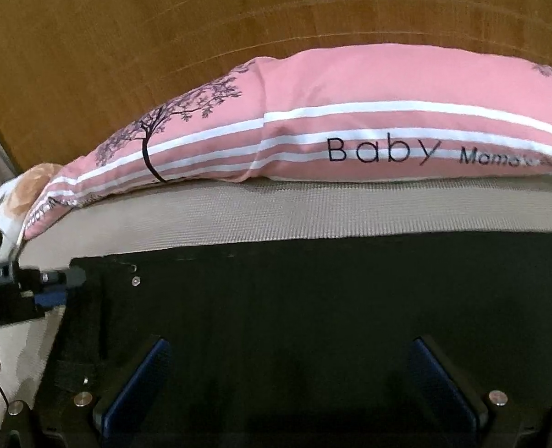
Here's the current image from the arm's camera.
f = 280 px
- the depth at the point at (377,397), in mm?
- 132 millimetres
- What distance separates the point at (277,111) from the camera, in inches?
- 8.9 inches
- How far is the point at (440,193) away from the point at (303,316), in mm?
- 163 millimetres
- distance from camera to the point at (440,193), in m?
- 0.221 metres
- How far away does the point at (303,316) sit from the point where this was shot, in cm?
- 17.7 centimetres
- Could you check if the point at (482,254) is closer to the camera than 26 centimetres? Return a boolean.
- True
